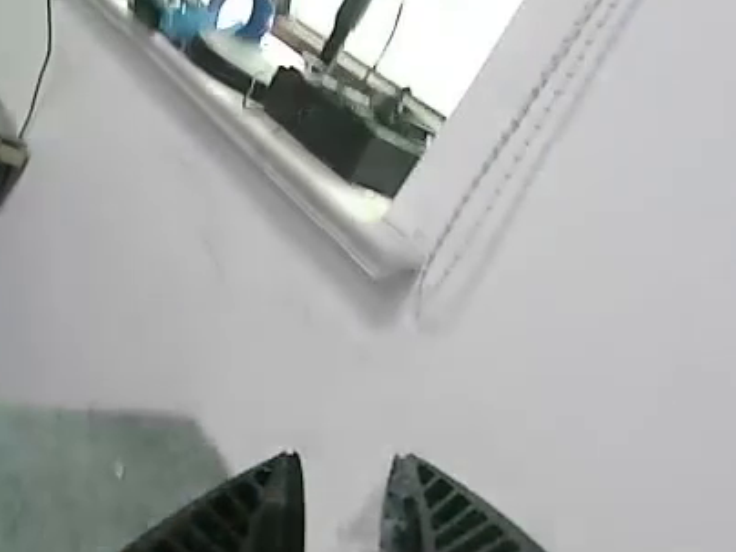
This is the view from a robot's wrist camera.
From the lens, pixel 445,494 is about 11.3 centimetres away.
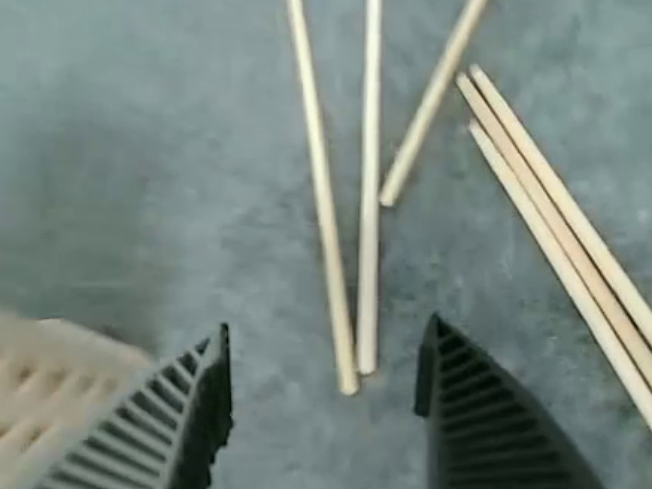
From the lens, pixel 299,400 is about 22.3 centimetres away.
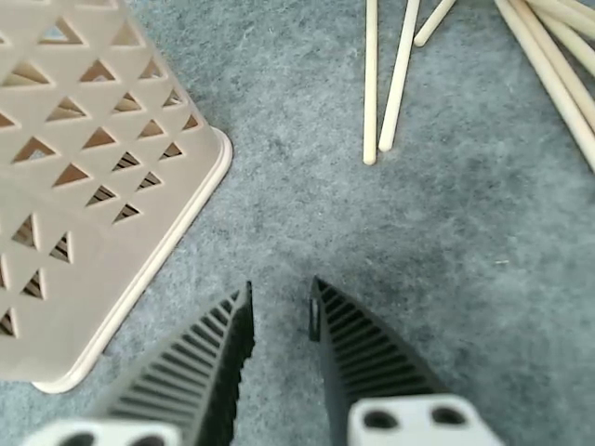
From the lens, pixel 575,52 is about 16.6 centimetres away.
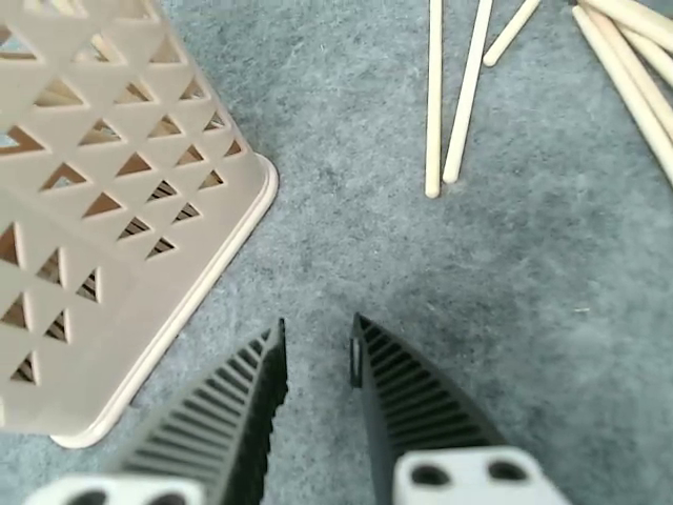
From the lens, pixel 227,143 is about 16.5 centimetres away.
